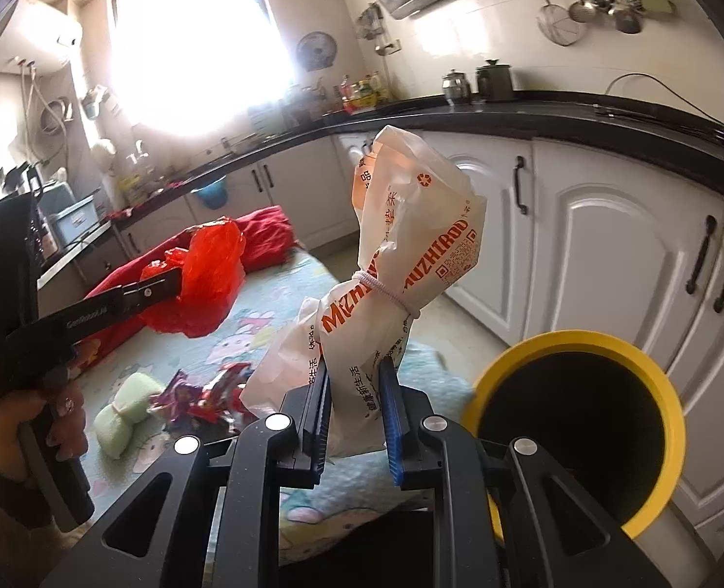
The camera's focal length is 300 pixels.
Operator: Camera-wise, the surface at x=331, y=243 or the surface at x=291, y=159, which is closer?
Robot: The surface at x=291, y=159
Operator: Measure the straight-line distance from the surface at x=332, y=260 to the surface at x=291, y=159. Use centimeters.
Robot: 62 cm
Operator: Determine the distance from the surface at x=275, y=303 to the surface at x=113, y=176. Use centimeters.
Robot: 196 cm
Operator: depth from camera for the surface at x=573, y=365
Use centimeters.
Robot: 31 cm
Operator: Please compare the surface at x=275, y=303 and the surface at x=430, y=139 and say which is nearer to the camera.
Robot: The surface at x=275, y=303
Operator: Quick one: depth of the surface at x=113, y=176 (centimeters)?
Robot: 137 cm
